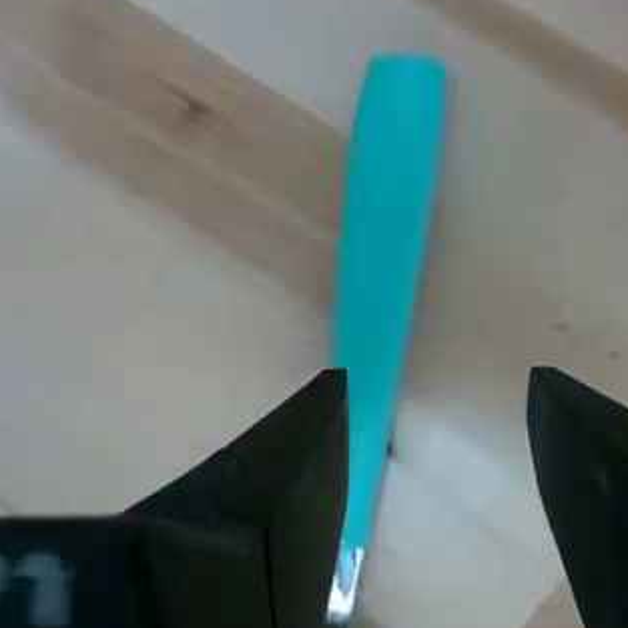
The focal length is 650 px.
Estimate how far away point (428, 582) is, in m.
0.157
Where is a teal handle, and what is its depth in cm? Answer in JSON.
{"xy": [396, 137], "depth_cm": 14.3}
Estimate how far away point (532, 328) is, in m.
0.150
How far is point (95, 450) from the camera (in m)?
0.173
